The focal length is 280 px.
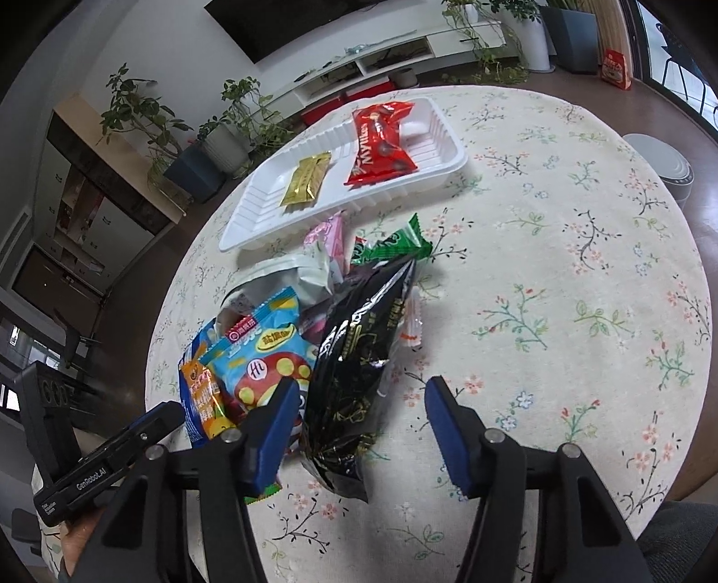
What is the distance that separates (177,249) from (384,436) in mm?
2471

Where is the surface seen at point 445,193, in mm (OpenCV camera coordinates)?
(72, -84, 216)

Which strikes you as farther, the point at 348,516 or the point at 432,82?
the point at 432,82

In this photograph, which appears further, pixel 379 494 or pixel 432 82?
pixel 432 82

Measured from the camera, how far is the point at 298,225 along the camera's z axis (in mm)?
252

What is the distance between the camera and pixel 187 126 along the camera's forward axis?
167.9 centimetres

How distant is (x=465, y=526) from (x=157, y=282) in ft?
8.34

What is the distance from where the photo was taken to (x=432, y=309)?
0.17 m

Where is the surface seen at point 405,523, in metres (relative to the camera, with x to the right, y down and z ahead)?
(0.024, 0.118, 0.104)

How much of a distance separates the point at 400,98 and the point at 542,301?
400 mm

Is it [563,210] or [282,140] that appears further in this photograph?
[282,140]

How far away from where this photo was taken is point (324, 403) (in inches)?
4.40

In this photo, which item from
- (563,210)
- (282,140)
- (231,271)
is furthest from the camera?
(282,140)

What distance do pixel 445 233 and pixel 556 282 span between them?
8.8 cm

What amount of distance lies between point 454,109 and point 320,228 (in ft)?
0.83

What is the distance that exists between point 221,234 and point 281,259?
278 mm

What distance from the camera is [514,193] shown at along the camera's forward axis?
7.25 inches

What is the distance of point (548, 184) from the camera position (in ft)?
0.57

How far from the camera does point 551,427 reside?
0.10m

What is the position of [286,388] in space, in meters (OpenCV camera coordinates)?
(-0.026, 0.035, 0.094)

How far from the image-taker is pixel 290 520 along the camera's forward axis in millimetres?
126

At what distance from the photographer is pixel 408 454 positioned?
0.418 feet

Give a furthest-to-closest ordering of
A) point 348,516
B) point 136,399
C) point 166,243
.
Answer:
point 166,243 → point 136,399 → point 348,516
